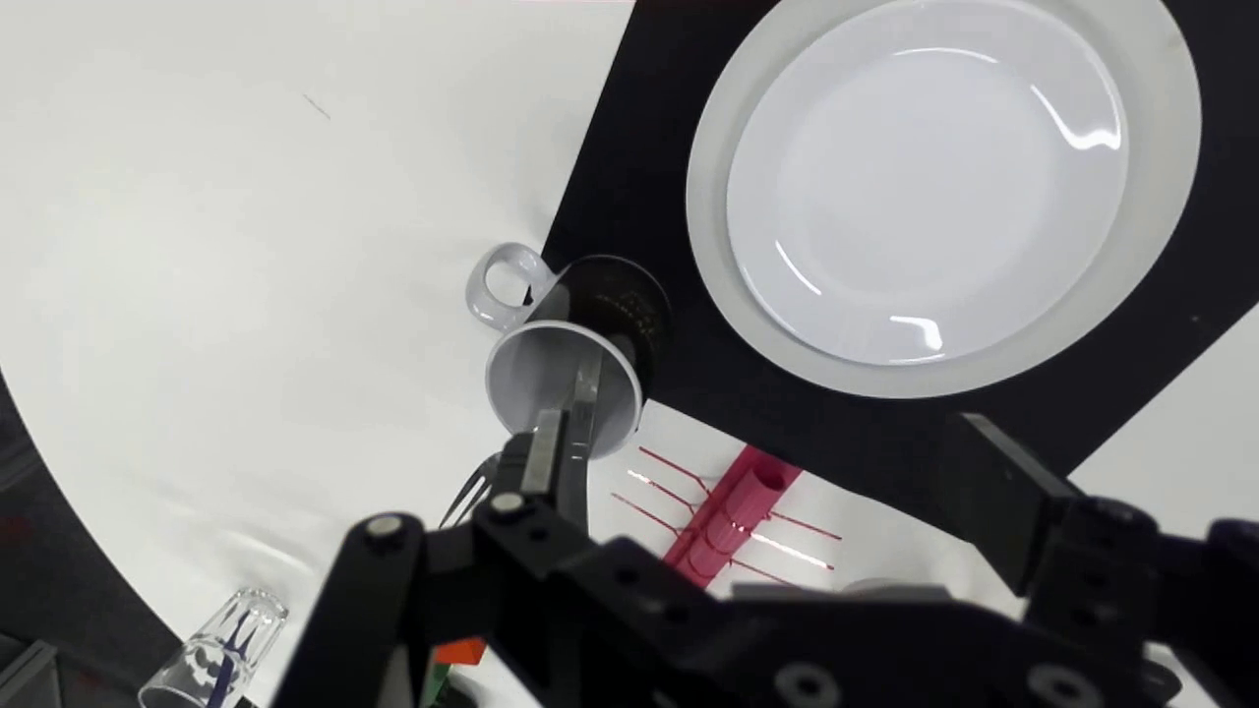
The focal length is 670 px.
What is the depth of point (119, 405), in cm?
59.6
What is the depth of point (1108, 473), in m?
0.433
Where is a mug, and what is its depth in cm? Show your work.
Position in the image: (596, 313)
Opposite edges: (473, 315), (655, 374)
Size in the image = √((655 − 473)² + (374 − 315)²) = 191 px
Real size ≈ 10.6 cm
Depth = focal length × real size ÷ size in the image = 670 × 10.6 ÷ 191 = 37.2 cm
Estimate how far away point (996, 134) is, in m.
0.336
